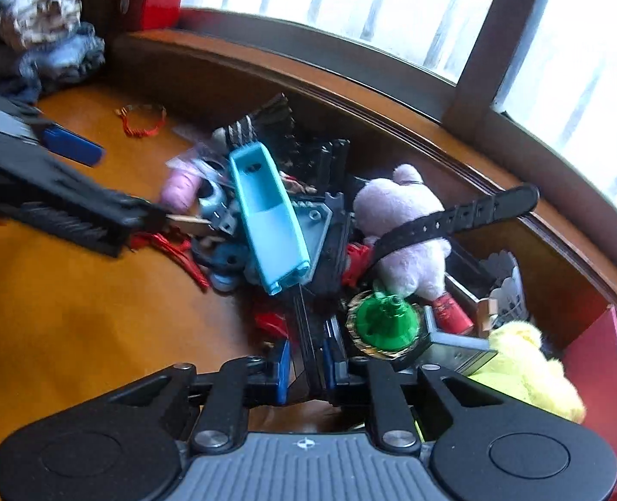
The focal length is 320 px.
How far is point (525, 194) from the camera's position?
0.323 ft

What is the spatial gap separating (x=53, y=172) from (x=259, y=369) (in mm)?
113

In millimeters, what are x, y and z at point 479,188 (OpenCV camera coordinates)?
(144, -54, 241)

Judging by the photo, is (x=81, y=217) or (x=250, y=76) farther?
(x=250, y=76)

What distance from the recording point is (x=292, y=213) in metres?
0.20

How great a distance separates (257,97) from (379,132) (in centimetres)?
14.5

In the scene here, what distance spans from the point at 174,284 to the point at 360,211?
14.0 cm

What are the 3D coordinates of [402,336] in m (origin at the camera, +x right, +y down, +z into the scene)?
(0.058, 0.052, 0.186)

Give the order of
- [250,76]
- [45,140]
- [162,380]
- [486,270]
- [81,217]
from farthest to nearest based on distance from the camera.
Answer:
[250,76]
[486,270]
[45,140]
[81,217]
[162,380]

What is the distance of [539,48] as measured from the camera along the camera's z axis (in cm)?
30.1

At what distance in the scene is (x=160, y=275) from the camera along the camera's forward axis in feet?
0.68

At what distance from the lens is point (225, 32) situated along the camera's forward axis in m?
0.46

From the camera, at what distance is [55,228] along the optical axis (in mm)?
100

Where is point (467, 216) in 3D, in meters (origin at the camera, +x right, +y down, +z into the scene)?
(0.067, -0.015, 0.124)

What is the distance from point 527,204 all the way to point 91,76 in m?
0.69

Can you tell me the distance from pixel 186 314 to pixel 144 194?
136 mm

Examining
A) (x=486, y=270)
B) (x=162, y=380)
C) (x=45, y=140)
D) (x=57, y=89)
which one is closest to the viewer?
(x=162, y=380)

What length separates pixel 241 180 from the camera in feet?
0.80

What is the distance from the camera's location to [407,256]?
21.0 centimetres

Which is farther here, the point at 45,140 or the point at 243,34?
the point at 243,34

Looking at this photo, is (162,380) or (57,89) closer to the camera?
(162,380)

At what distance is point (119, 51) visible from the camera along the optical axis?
1.425 feet

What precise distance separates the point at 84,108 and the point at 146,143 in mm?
196
